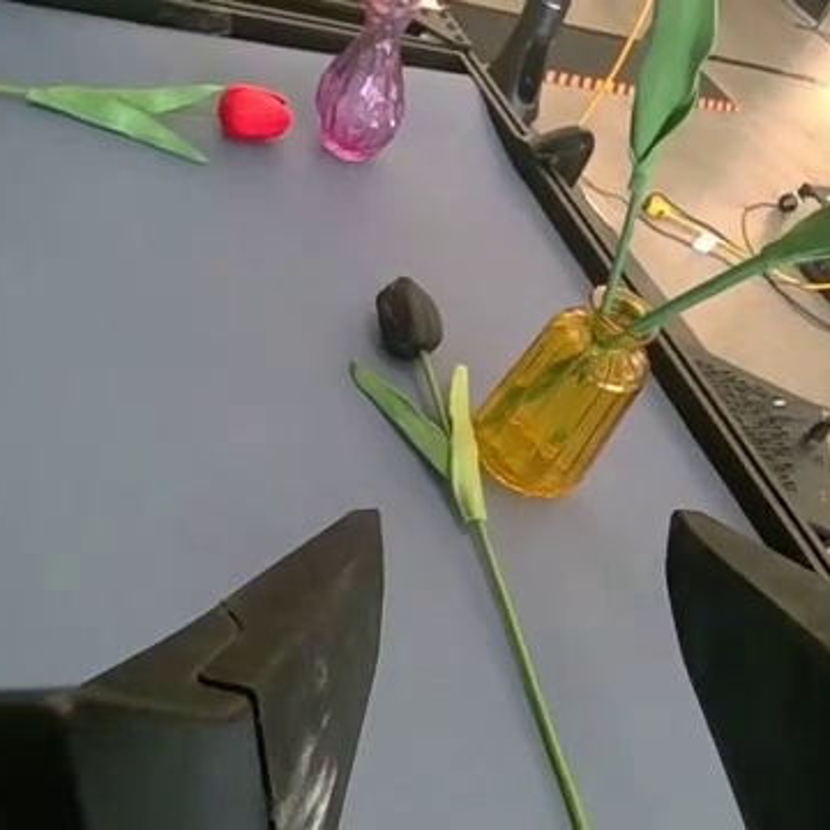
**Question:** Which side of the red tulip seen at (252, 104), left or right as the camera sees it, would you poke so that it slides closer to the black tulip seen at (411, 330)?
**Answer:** left

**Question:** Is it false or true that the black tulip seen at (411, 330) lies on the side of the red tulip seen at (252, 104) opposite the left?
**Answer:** true

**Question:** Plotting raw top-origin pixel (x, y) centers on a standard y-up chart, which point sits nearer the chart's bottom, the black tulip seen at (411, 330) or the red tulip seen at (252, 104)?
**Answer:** the red tulip

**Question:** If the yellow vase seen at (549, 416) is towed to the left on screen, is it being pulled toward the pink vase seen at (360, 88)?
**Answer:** yes

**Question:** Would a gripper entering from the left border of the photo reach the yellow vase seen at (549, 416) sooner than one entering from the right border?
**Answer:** no

